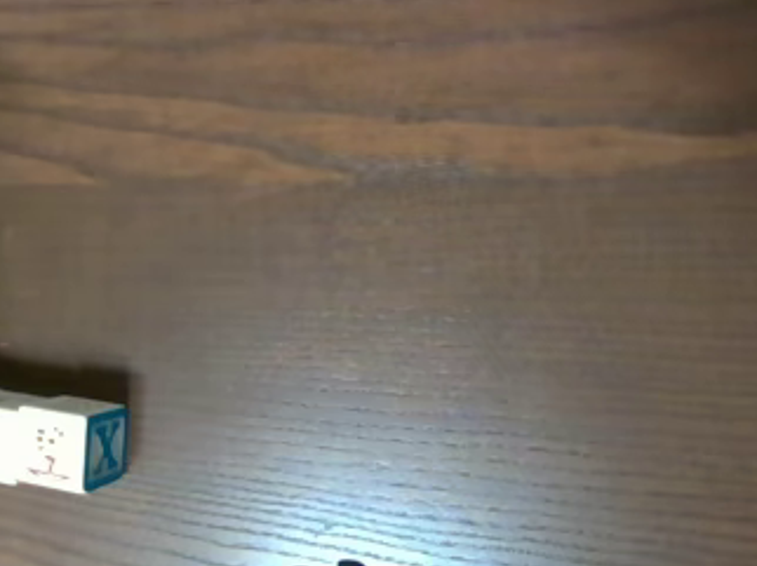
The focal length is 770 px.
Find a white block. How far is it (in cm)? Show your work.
Location: (76, 426)
Edge pixels: (30, 443), (126, 446)
Size in the image = √((126 − 30)² + (446 − 443)²) = 96 px
True size ≈ 3.6 cm
Depth = focal length × true size / size in the image = 770 × 3.6 / 96 = 28.9 cm
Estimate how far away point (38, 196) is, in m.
0.32
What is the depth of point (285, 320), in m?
0.29
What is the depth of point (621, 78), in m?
0.24
